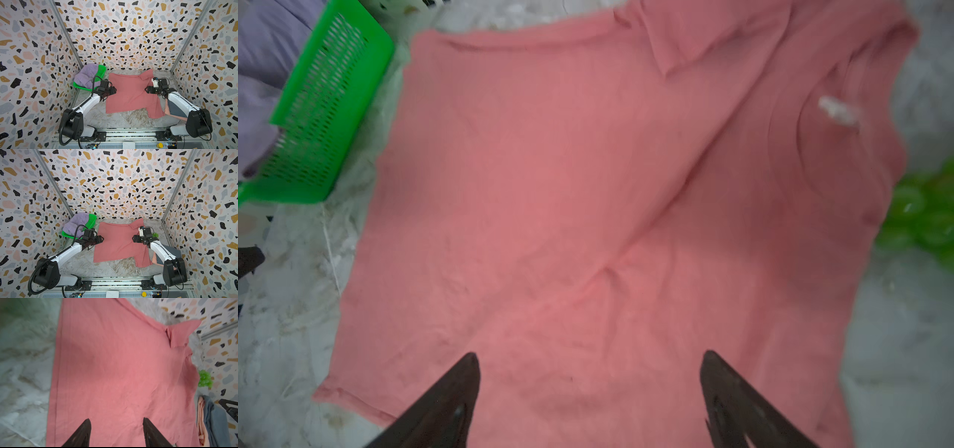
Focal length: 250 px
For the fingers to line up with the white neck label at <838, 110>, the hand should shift 19.4 cm right.
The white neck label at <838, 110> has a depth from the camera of 19.3 cm.
